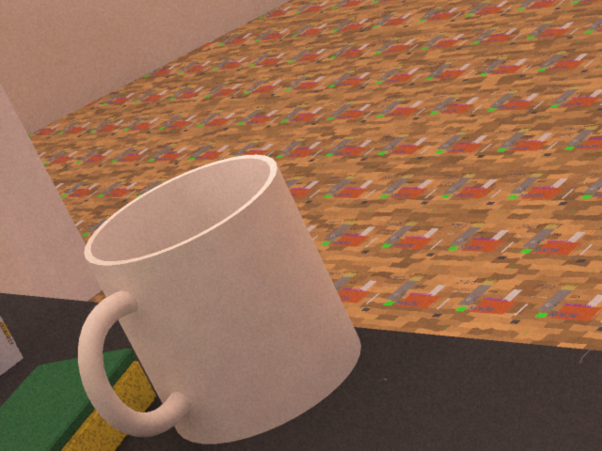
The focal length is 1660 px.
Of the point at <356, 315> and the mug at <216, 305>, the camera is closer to the mug at <216, 305>.
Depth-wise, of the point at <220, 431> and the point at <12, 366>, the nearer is the point at <220, 431>.
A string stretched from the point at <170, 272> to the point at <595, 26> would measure 258.0 centimetres.
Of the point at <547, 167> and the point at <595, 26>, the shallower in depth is the point at <547, 167>.
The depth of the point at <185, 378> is 67.5 centimetres.
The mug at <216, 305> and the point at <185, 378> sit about 3.7 centimetres from each other.
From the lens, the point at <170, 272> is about 65.3 centimetres away.
